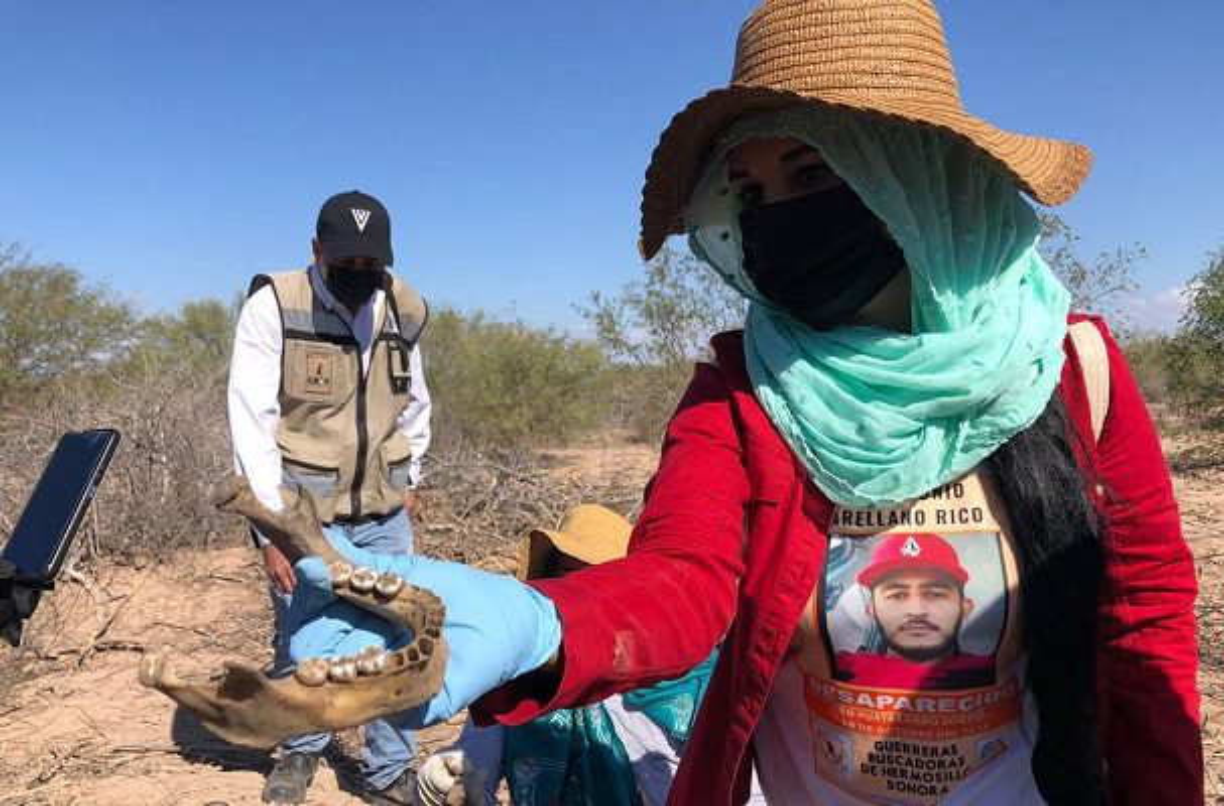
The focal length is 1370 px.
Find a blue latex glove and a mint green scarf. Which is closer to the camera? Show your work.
Blue latex glove: at (470, 625), depth ≈ 95.0 cm
Mint green scarf: at (958, 313), depth ≈ 129.9 cm
Compare the depths: 95.0 < 129.9
Closer: blue latex glove
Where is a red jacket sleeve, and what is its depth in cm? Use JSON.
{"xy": [656, 571], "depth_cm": 113.6}
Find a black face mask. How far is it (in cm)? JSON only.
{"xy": [819, 254], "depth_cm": 132.0}
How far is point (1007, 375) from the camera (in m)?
1.260
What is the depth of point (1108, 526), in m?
1.282
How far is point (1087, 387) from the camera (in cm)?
128.7
